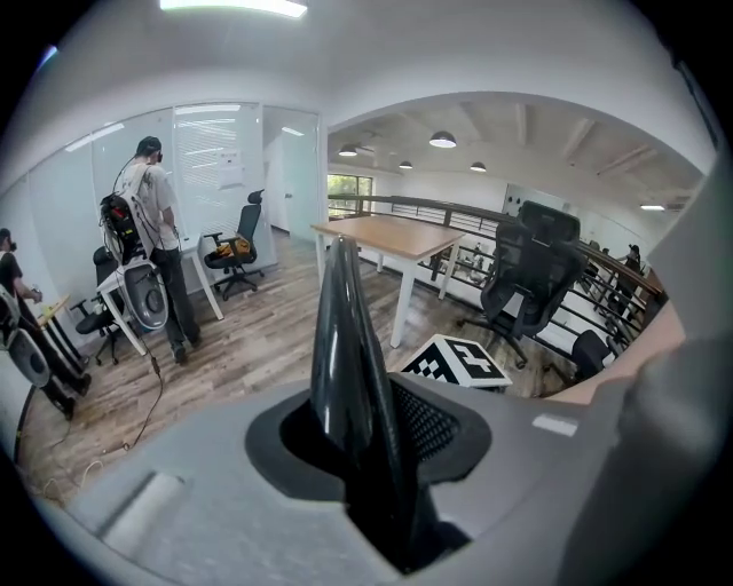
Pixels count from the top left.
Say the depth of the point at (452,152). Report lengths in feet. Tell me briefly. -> Close to 16.2 feet.
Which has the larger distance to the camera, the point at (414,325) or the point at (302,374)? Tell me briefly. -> It would be the point at (414,325).
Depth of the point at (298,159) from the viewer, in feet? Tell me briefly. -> Looks like 8.4 feet.
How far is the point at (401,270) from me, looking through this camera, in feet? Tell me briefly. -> Roughly 7.6 feet.
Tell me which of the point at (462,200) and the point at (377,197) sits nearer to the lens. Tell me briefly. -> Pretty sure it's the point at (377,197).
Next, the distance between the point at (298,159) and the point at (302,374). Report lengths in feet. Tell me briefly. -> Around 10.9 feet.
